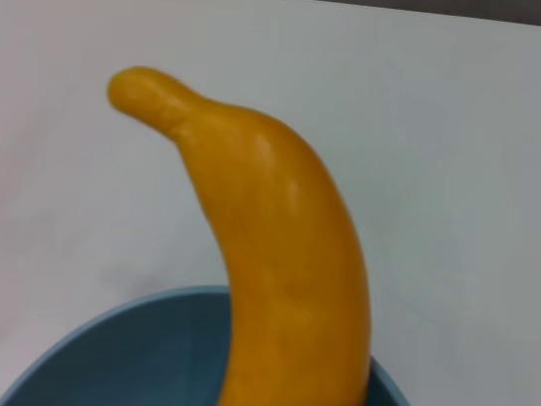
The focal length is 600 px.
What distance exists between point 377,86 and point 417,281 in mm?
165

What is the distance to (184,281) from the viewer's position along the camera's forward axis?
353mm

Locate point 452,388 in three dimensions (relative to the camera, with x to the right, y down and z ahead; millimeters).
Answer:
(85, 86, 281)

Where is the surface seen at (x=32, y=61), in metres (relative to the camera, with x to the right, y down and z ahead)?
(-0.214, -0.127, 0.542)

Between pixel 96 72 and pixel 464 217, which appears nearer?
pixel 464 217

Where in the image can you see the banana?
(280,252)

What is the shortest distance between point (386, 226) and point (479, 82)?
13.6 cm

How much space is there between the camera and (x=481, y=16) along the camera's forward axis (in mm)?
484

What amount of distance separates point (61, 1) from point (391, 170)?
405mm

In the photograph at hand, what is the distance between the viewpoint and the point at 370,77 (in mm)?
437

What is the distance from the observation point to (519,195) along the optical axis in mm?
345

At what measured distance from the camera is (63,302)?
0.36 metres

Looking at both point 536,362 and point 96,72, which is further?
point 96,72

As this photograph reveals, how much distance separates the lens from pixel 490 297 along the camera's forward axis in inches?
12.09

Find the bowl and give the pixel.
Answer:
(132, 368)

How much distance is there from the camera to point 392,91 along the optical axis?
42.3cm

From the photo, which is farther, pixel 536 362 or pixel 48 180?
pixel 48 180

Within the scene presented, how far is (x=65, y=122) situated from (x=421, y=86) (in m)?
0.27

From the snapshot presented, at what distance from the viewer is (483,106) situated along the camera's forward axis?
39.5cm
